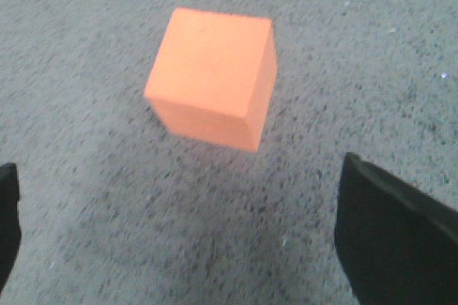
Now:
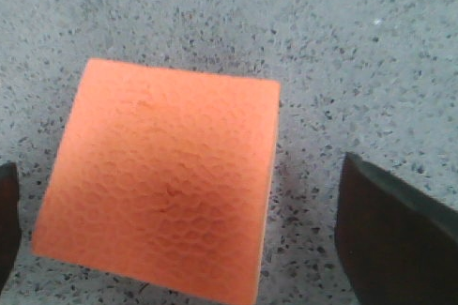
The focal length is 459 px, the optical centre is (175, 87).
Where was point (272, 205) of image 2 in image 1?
[271, 105]
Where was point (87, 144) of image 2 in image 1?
[171, 50]
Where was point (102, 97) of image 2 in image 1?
[179, 29]
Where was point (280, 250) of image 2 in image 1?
[273, 128]
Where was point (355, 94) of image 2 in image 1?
[327, 45]
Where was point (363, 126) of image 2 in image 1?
[330, 63]
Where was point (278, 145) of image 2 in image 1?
[278, 73]
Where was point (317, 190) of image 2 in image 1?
[298, 98]
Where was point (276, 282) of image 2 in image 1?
[269, 144]
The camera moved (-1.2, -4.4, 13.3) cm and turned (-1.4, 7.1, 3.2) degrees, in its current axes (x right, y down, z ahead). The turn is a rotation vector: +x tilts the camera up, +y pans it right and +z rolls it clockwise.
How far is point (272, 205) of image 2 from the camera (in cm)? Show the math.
Same point in image 1: (271, 105)
Lens distortion: small
Corrected for the turn = (271, 105) rotated by (1.4, -7.1, -3.2) degrees = (213, 90)
Shift in y = 90 − 205 = -115 px
Pixels from centre = 90 − 87 = 3 px
Depth = (focal length × move down − pixels from centre × move ahead) ÷ shift = (459 × (-4.4) − 3 × 13.3) ÷ (-115) = (-2019.6 − 39.9) ÷ (-115) = -2059.5 ÷ (-115) = 17.9 cm
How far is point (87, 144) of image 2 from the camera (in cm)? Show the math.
Same point in image 1: (171, 50)
Lens distortion: small
Corrected for the turn = (171, 50) rotated by (1.4, -7.1, -3.2) degrees = (111, 40)
Shift in y = 40 − 144 = -104 px
Pixels from centre = 40 − 87 = -47 px
Depth = (focal length × move down − pixels from centre × move ahead) ÷ shift = (459 × (-4.4) − (-47) × 13.3) ÷ (-104) = (-2019.6 − (-625.1)) ÷ (-104) = -1394.5 ÷ (-104) = 13.4 cm
